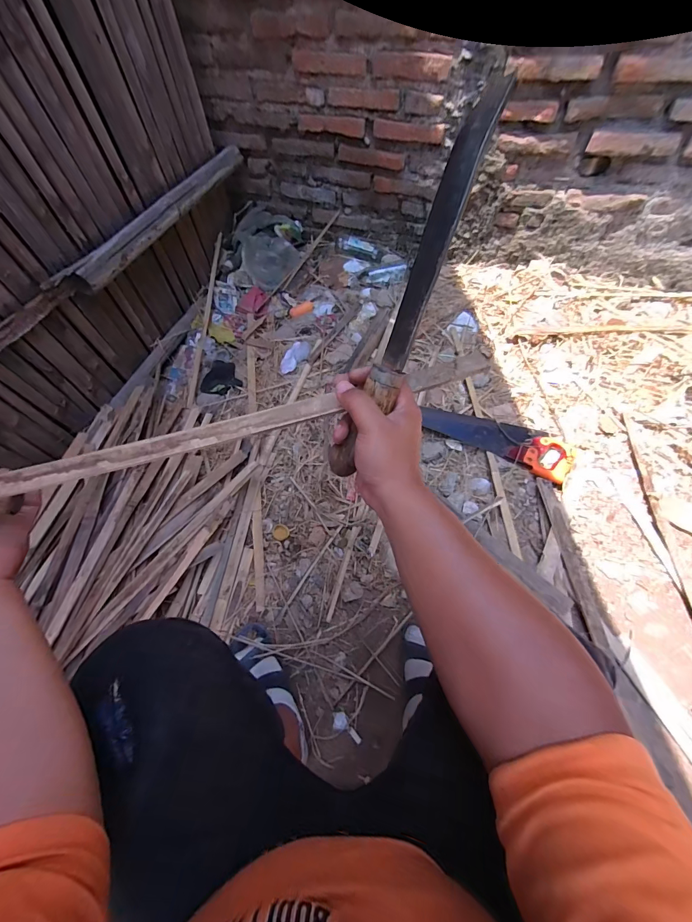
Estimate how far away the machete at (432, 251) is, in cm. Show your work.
Endpoints: (506, 75), (342, 476)
Actual span: about 38.1 cm
Span in pixels = sqrt((506 - 342)^2 + (476 - 75)^2) = 433 px
Focal length: about 370 px
Depth = focal length * actual span / span in pixels = 370 * 38.1 / 433 = 32.6 cm
